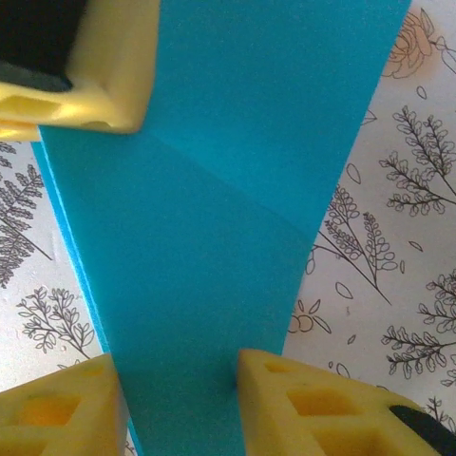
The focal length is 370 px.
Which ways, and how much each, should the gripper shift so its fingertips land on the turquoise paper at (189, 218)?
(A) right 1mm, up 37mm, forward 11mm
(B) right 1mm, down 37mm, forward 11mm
A
